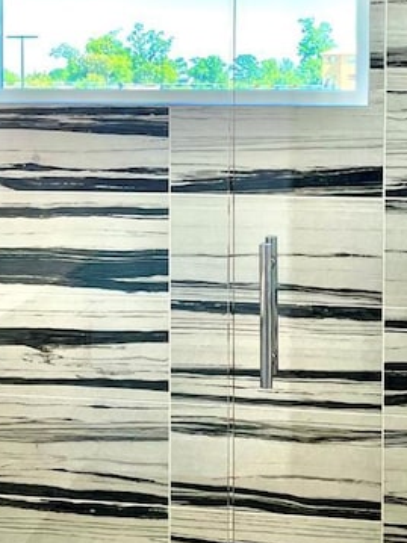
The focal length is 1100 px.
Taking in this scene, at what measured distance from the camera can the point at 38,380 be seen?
2.49 metres

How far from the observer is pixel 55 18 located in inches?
93.5

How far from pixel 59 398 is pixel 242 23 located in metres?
0.92

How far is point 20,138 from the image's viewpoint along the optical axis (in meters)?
2.41

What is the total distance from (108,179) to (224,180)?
0.28 m

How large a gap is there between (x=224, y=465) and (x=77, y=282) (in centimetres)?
50

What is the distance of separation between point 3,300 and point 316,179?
77cm

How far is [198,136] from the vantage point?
2337 millimetres

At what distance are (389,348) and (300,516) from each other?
0.40 metres

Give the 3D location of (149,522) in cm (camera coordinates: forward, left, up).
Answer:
(250, 12, -55)

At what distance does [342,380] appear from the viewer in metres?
2.26

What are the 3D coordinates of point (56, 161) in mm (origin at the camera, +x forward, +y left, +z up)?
(2420, 324, 243)

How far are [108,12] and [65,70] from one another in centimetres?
16

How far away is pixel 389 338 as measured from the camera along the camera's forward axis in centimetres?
223

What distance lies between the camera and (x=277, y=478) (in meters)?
2.33

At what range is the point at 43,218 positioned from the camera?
2429 mm

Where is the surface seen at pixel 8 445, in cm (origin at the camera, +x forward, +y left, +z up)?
(250, 44, -38)

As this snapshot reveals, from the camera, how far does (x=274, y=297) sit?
2250 millimetres
